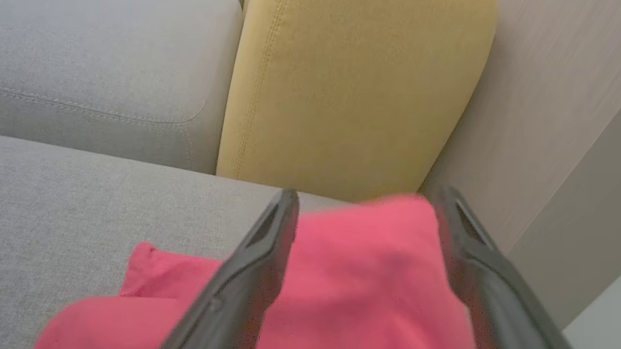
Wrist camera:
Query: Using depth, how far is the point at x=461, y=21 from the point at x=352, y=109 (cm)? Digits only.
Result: 16.9
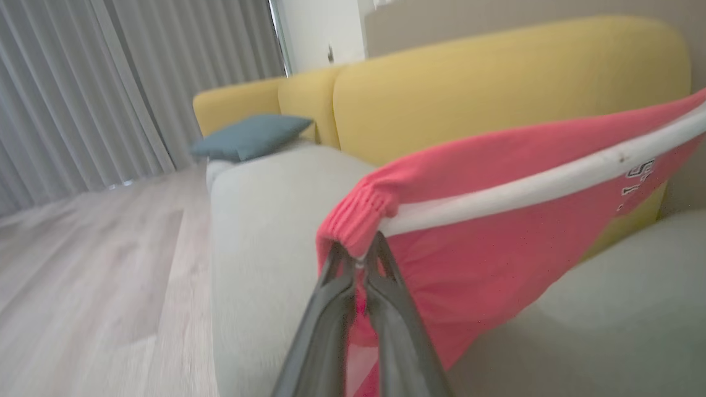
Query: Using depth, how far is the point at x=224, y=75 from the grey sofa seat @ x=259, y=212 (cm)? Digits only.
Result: 288.6
